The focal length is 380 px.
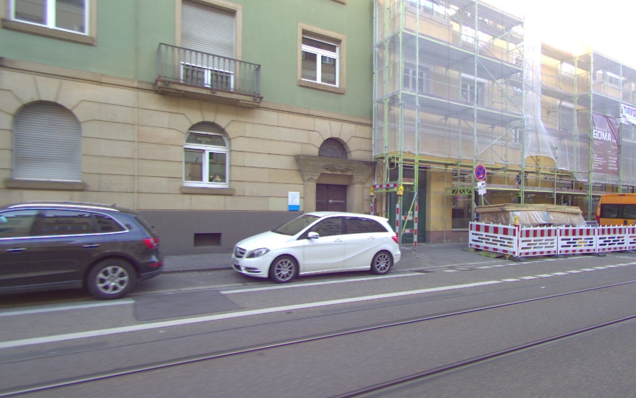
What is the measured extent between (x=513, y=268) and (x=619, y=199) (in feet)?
36.4

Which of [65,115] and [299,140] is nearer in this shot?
[65,115]

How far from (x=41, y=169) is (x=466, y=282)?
34.9 feet

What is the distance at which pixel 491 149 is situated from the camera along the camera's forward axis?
58.3 feet

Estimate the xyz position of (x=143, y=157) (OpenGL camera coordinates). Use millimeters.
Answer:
(-4828, 1108, -10763)

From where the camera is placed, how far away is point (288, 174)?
41.9ft

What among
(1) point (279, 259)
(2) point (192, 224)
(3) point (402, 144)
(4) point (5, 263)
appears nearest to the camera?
(4) point (5, 263)

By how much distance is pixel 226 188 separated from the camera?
11785 mm

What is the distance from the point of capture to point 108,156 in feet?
34.1

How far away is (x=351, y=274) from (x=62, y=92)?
8.50 m

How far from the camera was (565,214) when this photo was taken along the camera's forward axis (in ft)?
48.6

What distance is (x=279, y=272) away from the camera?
868 cm

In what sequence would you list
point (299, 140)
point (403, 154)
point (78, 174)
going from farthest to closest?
point (403, 154) → point (299, 140) → point (78, 174)

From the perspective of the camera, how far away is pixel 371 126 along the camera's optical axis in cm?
1413

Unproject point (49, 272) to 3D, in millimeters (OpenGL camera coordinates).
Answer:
(-4383, -1152, -6367)

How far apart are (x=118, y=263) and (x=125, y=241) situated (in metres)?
0.40

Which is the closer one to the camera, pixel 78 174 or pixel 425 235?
pixel 78 174

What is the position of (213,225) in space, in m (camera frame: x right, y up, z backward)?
(-3.16, -0.78, -11.64)

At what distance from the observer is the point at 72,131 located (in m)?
10.3

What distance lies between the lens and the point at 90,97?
10.2 m

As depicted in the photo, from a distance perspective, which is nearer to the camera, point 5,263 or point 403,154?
point 5,263

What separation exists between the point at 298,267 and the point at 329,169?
544 centimetres

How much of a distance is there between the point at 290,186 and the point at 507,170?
11952 millimetres
